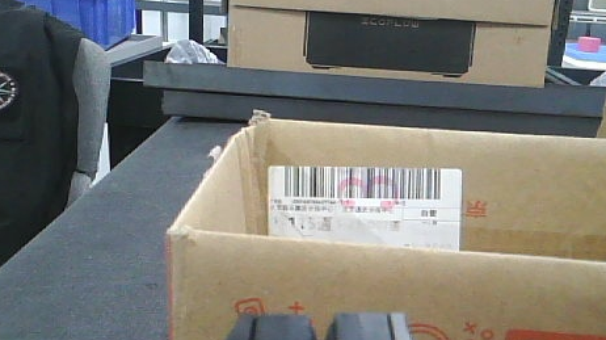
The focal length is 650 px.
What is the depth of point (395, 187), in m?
0.332
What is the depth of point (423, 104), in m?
0.947
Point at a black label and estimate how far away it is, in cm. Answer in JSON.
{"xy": [343, 40], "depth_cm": 95.9}
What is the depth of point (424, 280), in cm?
22.0
